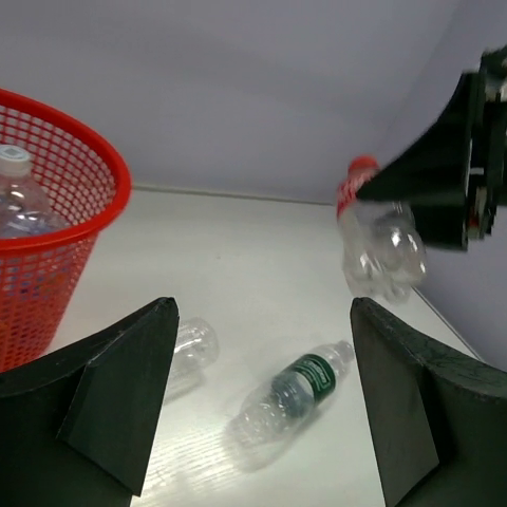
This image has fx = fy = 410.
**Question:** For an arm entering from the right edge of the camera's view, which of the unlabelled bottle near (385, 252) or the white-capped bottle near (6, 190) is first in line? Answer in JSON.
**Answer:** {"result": "the unlabelled bottle"}

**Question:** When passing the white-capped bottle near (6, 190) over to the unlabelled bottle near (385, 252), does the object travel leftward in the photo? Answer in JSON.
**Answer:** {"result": "no"}

